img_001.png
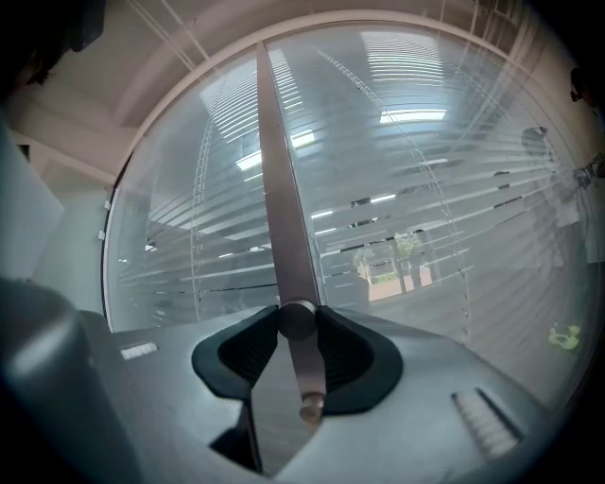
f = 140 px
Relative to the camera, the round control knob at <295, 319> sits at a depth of 9.4 cm.
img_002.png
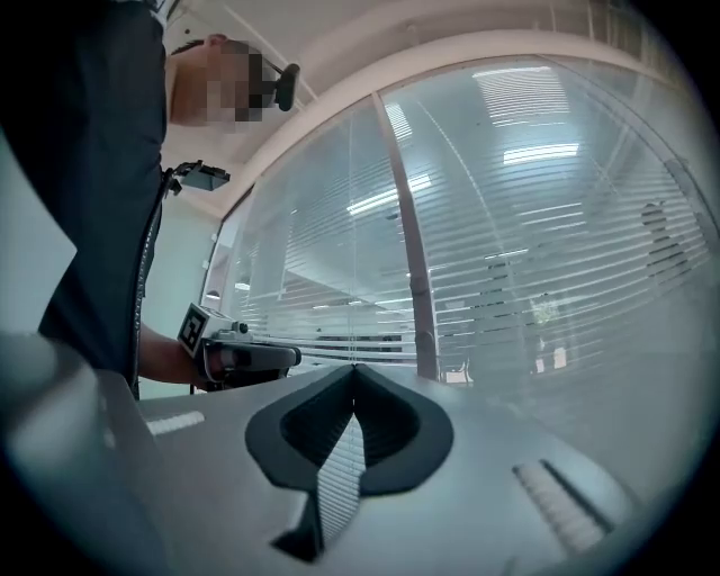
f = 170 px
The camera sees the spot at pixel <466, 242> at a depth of 29.0 cm.
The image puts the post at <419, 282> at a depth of 32.3 cm.
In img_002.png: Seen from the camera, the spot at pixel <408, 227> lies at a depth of 36.3 cm.
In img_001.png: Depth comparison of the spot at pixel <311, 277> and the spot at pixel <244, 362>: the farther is the spot at pixel <311, 277>.
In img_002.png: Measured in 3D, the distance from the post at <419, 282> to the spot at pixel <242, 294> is 80.8 cm.
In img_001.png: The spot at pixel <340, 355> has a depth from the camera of 6.8 cm.
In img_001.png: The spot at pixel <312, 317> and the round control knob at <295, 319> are 1.3 cm apart.
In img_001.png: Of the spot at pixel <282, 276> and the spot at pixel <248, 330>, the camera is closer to the spot at pixel <248, 330>.
